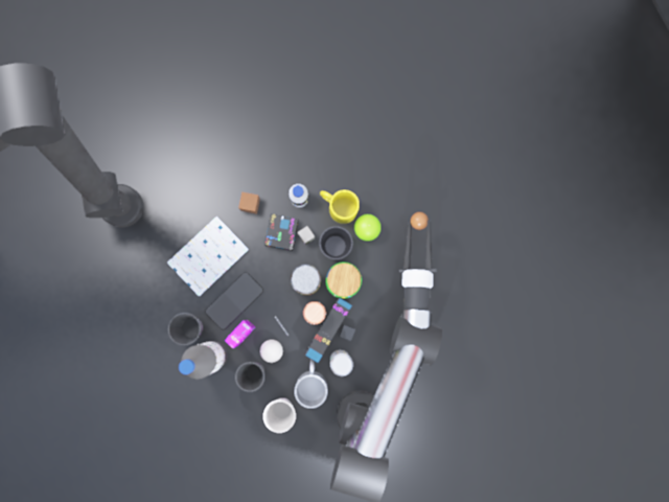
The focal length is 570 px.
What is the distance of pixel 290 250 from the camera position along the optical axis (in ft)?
5.049

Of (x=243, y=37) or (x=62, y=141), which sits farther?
(x=243, y=37)

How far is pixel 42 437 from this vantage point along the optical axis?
4.850 feet

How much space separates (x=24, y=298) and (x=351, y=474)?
0.977 meters

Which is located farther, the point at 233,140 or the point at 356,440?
the point at 233,140

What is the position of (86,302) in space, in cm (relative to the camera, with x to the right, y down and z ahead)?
(-65.5, 13.7, 151.6)

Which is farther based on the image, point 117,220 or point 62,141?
point 117,220

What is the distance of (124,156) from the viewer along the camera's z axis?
1559 millimetres

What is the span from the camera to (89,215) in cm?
137.4

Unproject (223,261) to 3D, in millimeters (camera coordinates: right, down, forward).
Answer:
(-296, 29, 1526)

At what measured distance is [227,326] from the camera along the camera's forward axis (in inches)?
59.50

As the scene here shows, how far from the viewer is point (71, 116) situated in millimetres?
1567

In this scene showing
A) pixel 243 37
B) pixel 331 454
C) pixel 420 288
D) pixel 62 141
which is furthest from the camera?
pixel 243 37

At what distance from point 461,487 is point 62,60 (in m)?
1.572

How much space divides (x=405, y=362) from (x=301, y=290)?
310 mm

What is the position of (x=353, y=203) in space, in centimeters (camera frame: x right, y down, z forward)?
(5.2, -12.9, 155.6)

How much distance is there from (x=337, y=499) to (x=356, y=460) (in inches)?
14.66

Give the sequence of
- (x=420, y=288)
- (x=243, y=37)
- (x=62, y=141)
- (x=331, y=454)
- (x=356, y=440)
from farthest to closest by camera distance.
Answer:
1. (x=243, y=37)
2. (x=331, y=454)
3. (x=420, y=288)
4. (x=356, y=440)
5. (x=62, y=141)

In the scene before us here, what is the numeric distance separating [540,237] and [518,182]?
163 millimetres

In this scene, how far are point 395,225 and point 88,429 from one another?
3.159 ft

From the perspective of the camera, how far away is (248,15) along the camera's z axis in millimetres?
1609

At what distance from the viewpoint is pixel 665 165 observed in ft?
5.226

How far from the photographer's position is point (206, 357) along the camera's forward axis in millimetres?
1303
